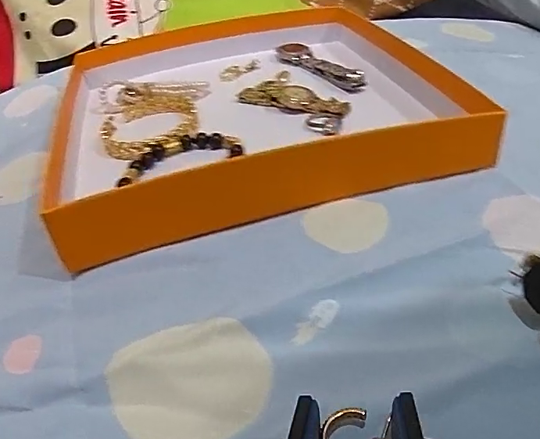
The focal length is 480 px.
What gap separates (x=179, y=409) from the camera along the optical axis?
0.14 metres

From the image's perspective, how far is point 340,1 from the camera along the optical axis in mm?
492

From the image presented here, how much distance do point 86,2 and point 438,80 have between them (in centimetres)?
35.9

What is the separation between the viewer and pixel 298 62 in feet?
1.10

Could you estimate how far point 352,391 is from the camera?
13.8cm

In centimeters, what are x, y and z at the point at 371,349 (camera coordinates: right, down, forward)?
(3.2, 4.2, 14.8)

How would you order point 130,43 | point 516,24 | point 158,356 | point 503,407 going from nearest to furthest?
point 503,407
point 158,356
point 130,43
point 516,24

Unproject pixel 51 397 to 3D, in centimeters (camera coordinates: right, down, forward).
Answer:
(-7.8, 5.7, 14.6)

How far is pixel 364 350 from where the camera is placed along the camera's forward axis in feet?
0.49

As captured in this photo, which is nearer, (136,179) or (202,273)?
(202,273)

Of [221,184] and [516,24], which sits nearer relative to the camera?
[221,184]

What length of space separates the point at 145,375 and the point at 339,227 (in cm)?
9.5

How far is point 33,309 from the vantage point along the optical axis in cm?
17.8

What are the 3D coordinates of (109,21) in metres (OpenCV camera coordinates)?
(-0.165, -0.199, 0.436)

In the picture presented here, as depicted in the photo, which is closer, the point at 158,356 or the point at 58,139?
the point at 158,356

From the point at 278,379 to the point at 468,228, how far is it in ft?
0.34

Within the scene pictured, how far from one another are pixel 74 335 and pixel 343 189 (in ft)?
0.41

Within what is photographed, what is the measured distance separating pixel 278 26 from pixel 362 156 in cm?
20.5

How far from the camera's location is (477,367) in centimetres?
13.8

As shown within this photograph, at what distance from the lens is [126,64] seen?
33.7 centimetres

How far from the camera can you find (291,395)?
0.14 metres

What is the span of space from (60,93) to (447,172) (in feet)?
0.95

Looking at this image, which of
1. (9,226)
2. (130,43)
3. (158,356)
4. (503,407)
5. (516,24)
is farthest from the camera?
(516,24)
